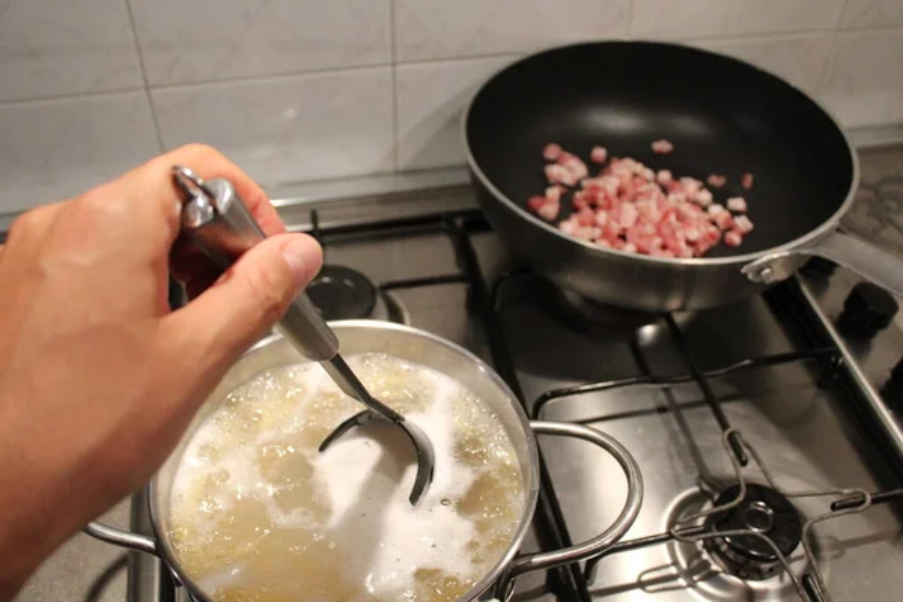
Operator: Which has more distance from the camera: the nonstick pan interior or the burner cap at (759,521)?
Robot: The nonstick pan interior
Operator: The surface at (744,182) — depth? (Unit: centimetres)
Robot: Approximately 95.9 cm
Operator: Give me the range from the camera to the surface at (386,510). (Unit: centimetres)
Robot: Approximately 71.0 cm
